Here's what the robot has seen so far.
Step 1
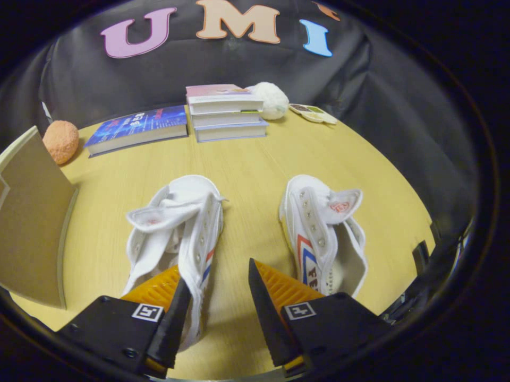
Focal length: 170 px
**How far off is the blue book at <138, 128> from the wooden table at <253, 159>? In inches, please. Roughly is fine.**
11 inches.

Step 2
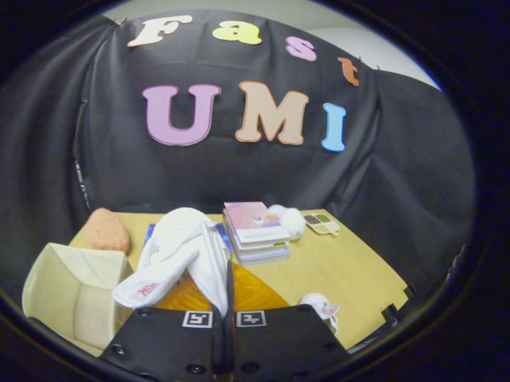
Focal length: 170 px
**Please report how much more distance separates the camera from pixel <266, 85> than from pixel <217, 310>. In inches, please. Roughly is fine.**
23 inches.

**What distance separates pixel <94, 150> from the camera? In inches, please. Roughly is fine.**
20 inches.

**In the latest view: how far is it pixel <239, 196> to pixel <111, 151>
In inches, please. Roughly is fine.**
26 inches.

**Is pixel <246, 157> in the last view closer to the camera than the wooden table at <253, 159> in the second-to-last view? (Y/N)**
N.

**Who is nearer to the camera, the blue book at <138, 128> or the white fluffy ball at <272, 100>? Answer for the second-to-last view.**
The blue book.

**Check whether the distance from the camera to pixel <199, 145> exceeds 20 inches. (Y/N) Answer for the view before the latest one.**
N.

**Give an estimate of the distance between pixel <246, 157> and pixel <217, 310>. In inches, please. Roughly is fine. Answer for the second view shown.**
30 inches.

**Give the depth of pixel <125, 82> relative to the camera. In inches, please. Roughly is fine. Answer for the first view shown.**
16 inches.

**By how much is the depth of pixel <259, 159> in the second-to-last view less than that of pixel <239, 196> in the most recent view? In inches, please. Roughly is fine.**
20 inches.

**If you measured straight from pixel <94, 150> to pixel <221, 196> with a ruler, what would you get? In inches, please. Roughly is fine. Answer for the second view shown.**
27 inches.

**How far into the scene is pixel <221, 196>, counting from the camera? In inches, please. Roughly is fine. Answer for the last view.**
32 inches.

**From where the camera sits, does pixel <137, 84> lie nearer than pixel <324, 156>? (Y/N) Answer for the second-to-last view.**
N.

